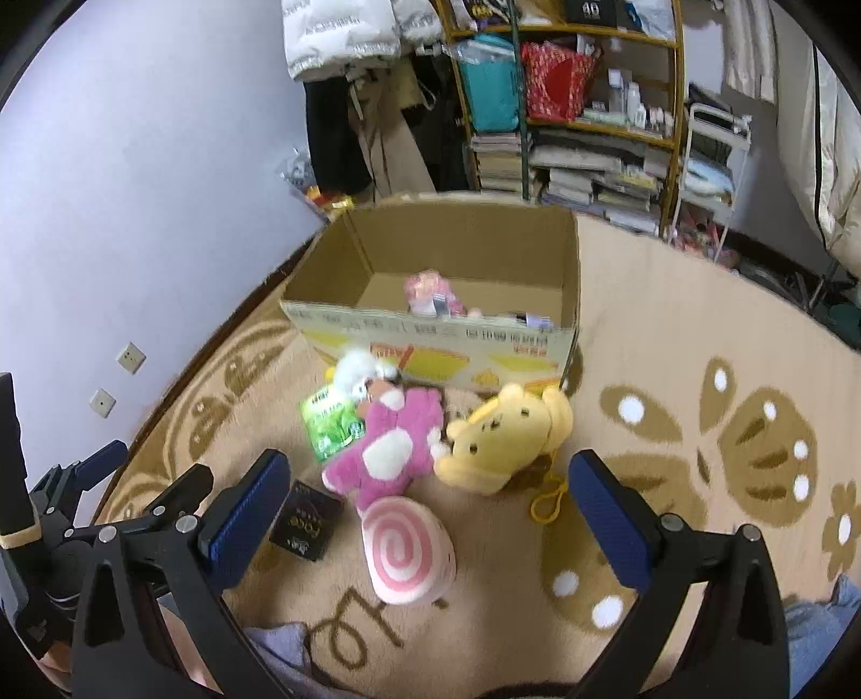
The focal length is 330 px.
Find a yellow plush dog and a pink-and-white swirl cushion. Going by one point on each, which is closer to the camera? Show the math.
Yellow plush dog: at (518, 426), depth ≈ 24.0 cm
Pink-and-white swirl cushion: at (408, 544), depth ≈ 19.6 cm
Comparison: 19.6 < 24.0
Closer to the camera: pink-and-white swirl cushion
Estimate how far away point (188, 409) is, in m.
0.388
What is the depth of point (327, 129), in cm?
84.7
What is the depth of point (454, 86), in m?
0.887
